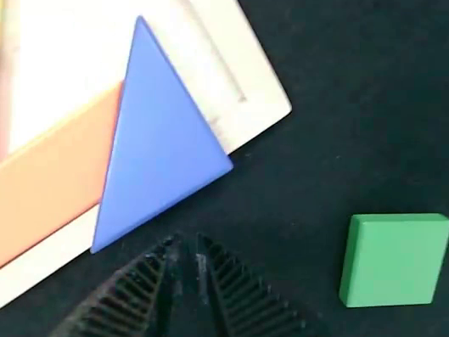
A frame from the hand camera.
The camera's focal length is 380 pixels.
width of the green square: 3.7 cm.
closer to viewer the blue triangle vs the green square: The blue triangle.
